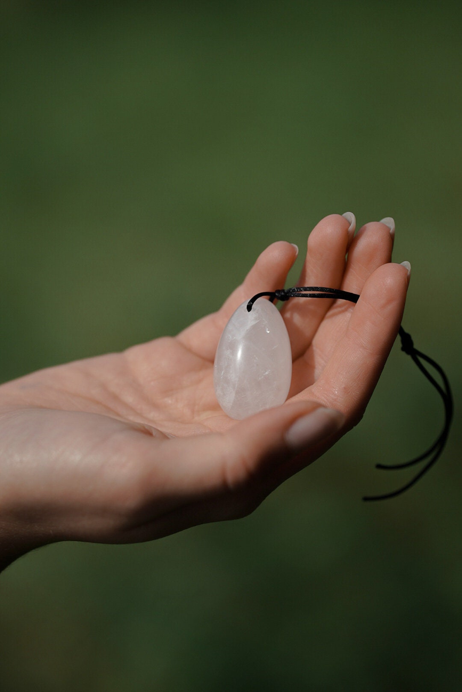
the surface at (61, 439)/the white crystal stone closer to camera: The surface at (61, 439)
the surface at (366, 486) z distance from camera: 36.8cm
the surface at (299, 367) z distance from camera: 29.2cm
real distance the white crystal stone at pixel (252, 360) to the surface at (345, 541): 12.4cm
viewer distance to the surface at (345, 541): 34.9cm
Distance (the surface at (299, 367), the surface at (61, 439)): 10.2cm
